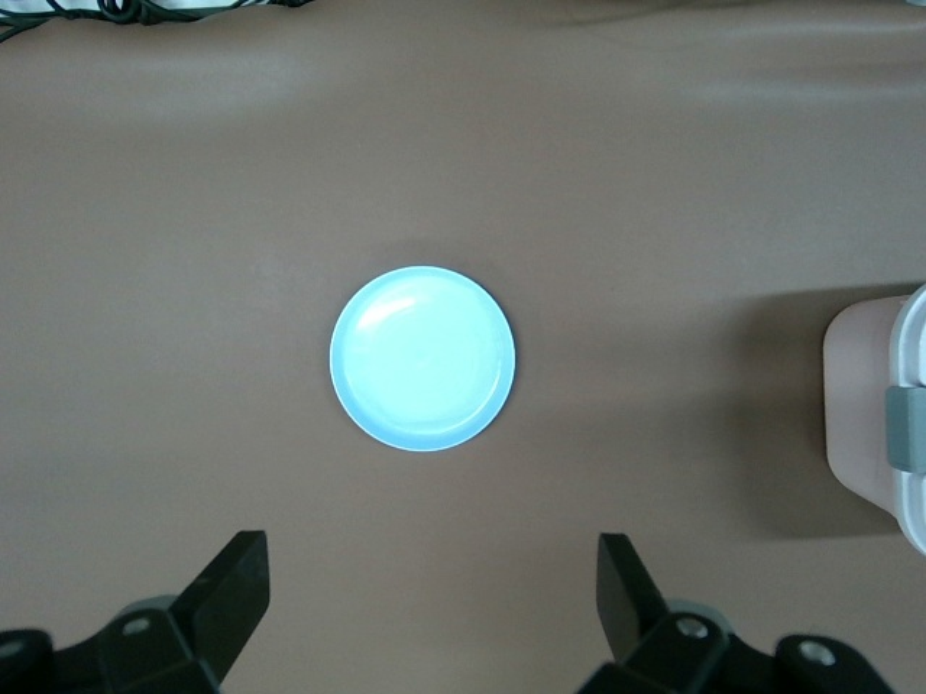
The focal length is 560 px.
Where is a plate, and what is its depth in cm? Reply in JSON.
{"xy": [424, 359], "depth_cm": 57.1}
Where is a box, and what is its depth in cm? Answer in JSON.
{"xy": [886, 435], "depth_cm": 43.3}
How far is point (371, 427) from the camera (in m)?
0.565
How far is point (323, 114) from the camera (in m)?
0.565
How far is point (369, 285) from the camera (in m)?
0.556
